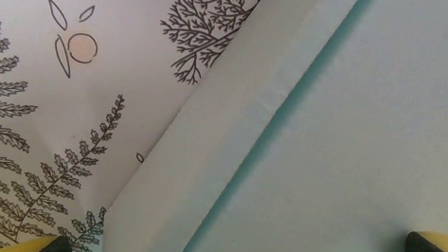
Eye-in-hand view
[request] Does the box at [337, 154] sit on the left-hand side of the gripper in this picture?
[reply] nope
